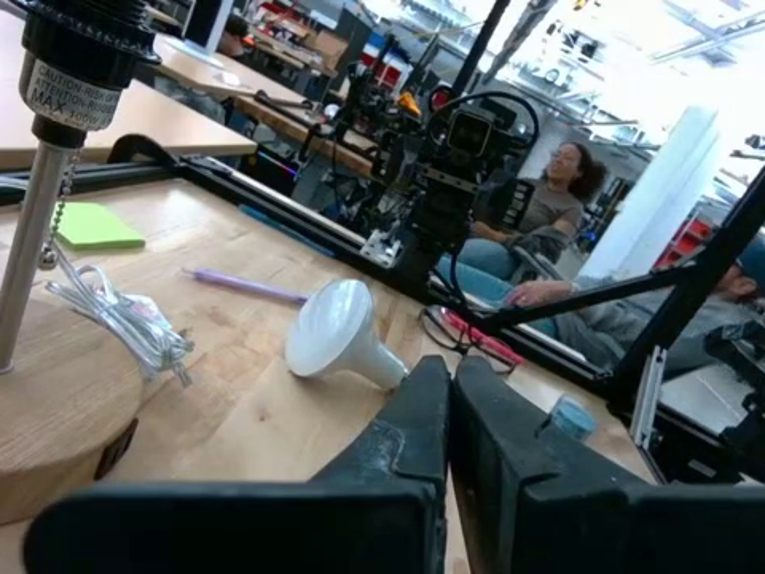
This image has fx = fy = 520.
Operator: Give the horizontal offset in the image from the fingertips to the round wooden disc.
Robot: 7.3 in to the left
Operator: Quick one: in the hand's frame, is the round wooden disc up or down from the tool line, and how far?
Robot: 3.2 in down
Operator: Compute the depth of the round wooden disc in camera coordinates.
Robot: 8.8 in
